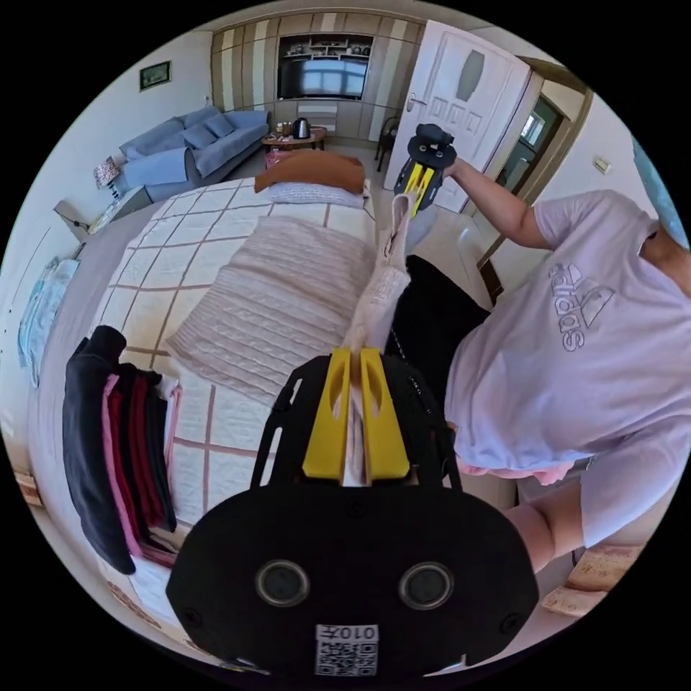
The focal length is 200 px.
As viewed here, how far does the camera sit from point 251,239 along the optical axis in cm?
48.0

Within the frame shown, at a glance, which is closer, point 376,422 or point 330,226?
point 376,422

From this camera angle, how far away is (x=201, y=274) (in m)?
0.44

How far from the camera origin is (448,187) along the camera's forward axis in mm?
1566

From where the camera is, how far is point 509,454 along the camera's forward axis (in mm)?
294

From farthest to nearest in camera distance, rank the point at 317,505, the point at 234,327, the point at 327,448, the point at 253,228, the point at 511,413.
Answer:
the point at 253,228
the point at 234,327
the point at 511,413
the point at 327,448
the point at 317,505

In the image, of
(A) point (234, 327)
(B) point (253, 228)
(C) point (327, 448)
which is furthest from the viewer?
(B) point (253, 228)

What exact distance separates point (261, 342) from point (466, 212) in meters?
2.70

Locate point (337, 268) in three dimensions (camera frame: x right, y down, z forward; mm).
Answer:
(-29, -202, 462)

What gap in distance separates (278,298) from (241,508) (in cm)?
42.2

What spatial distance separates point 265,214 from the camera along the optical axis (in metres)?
0.54

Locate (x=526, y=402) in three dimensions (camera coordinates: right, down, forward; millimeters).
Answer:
(306, 88, 260)

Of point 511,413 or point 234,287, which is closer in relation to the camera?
point 511,413

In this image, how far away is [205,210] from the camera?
54.0 cm

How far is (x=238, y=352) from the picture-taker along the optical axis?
36.4 cm

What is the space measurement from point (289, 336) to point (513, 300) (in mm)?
484

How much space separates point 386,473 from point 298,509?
3.1 cm

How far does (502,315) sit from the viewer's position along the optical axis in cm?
36.4

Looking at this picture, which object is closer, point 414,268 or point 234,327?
point 234,327

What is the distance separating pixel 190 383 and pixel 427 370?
54.9cm

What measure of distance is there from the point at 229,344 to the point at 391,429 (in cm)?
39.5

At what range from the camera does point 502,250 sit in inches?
45.39

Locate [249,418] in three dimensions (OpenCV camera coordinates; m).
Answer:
(-0.185, 0.123, 0.335)
